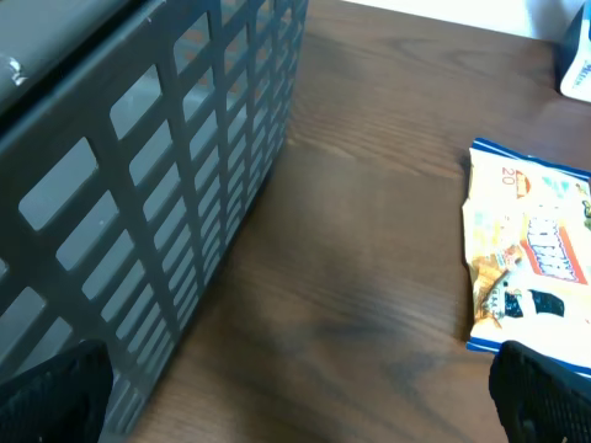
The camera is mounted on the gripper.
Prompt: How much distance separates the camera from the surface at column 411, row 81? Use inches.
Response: 20.7in.

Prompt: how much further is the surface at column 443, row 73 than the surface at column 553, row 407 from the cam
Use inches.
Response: 18.4in.

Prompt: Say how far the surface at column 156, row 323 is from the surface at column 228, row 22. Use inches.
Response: 6.3in.

